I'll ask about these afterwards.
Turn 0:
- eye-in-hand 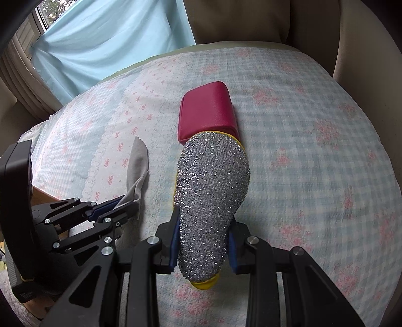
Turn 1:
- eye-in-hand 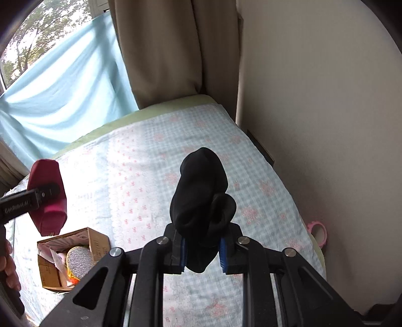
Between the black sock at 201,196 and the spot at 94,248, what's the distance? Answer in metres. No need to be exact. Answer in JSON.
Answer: {"answer_m": 0.38}
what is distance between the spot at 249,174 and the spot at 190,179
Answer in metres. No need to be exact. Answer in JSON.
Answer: {"answer_m": 0.39}
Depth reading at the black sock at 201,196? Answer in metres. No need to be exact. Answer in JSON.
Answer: {"answer_m": 0.09}
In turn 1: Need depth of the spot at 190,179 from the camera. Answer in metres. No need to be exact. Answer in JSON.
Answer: {"answer_m": 0.09}
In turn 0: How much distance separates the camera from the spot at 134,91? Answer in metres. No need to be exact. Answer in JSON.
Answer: {"answer_m": 0.33}
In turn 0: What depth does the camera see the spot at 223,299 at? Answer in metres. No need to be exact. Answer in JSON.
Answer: {"answer_m": 0.11}
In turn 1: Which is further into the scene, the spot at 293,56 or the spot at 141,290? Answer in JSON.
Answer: {"answer": "spot at 293,56"}
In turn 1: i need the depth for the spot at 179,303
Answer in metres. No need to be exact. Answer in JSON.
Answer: {"answer_m": 0.28}
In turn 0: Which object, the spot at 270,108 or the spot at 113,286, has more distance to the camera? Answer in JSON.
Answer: {"answer": "spot at 270,108"}
